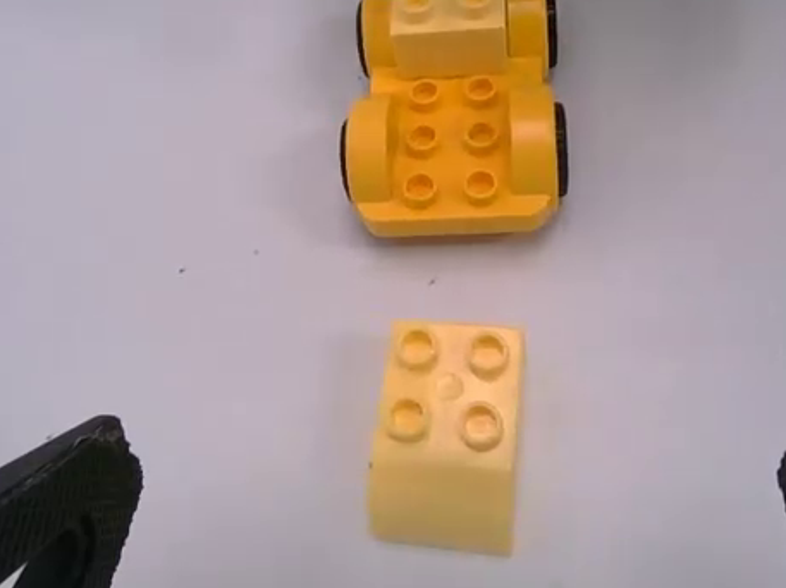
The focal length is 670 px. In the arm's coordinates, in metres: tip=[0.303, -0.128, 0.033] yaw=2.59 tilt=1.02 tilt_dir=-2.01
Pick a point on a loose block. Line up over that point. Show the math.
Loose block: at (446, 475)
Spot straight below the gripper: (507, 515)
Error right in the picture ≈ -0.013 m
Error up in the picture ≈ 0.007 m
Picture right, in the arm's axes = (cos(yaw), sin(yaw)) = (cos(2.59), sin(2.59)) = (-0.852, 0.524)
Picture up, in the arm's axes = (-sin(yaw), cos(yaw)) = (-0.524, -0.852)
Move = error right × picture right + error up × picture up = -0.013 × (-0.852, 0.524) + 0.007 × (-0.524, -0.852) = (0.007, -0.013) m
Goal = tip + move = (0.303, -0.128) + (0.007, -0.013) = (0.310, -0.141) m
Length of the move = √(0.007² + (-0.013)²) = 0.015 m
Lined up to begin with (within 0.02 m)? 0.015 < 0.02, so yes
